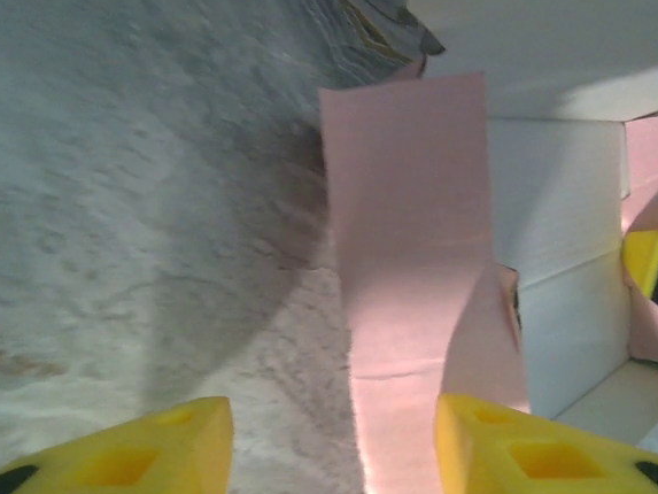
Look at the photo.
Question: How far into the scene is the spot at pixel (x=51, y=67), counting from the camera? [inches]
Answer: The distance between the camera and the spot at pixel (x=51, y=67) comes out to 3.1 inches.

Question: Check whether the spot at pixel (x=218, y=296) lies at a greater depth than the spot at pixel (x=595, y=442). Return a boolean.
Answer: true

Question: What's the z-distance of the spot at pixel (x=572, y=430) from the camera? [inches]
Answer: The spot at pixel (x=572, y=430) is at a depth of 2.8 inches.

Question: Range to the spot at pixel (x=347, y=342)? [inches]
Answer: The spot at pixel (x=347, y=342) appears at a camera distance of 5.0 inches.

Question: Quick sanity check: the spot at pixel (x=159, y=403) more than 2.3 inches out from the camera? Return a boolean.
Answer: true

Question: Would the spot at pixel (x=229, y=229) be more than 3 inches from the camera in this shot? Return a boolean.
Answer: true

